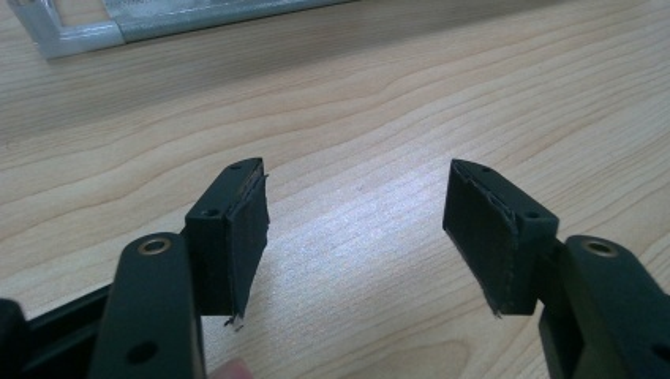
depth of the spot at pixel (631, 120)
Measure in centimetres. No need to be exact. 21 centimetres.
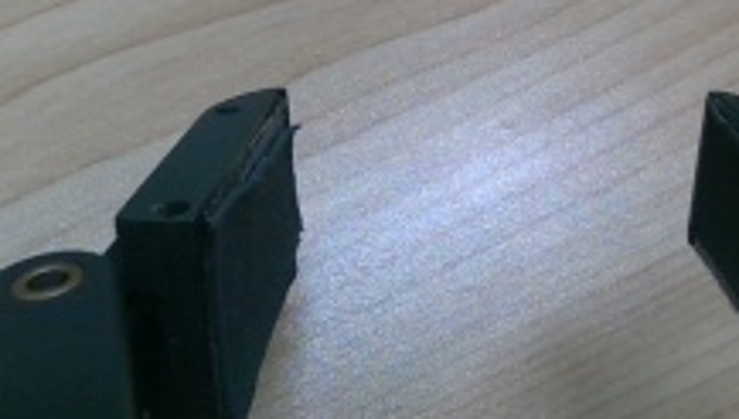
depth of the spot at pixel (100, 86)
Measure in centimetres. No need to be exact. 13 centimetres.
